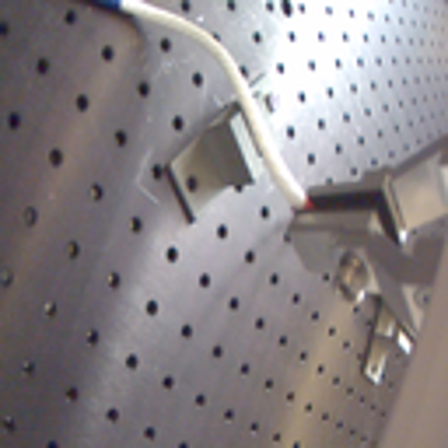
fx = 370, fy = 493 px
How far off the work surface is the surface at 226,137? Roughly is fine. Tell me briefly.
Its height is 2 cm.

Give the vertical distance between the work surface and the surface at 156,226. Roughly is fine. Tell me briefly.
Its height is 0 cm.

